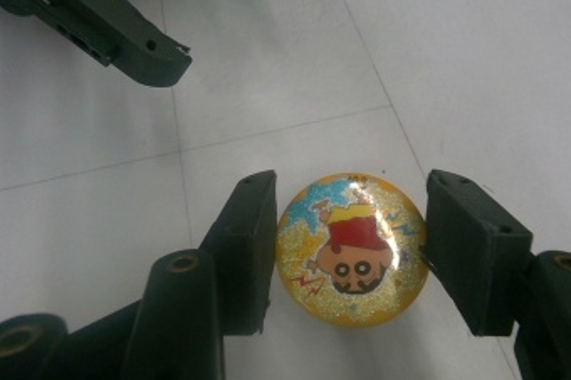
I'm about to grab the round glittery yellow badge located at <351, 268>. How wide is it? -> The round glittery yellow badge located at <351, 268>: about 3.4 centimeters.
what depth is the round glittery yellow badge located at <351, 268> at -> I'd estimate 8.2 centimeters.
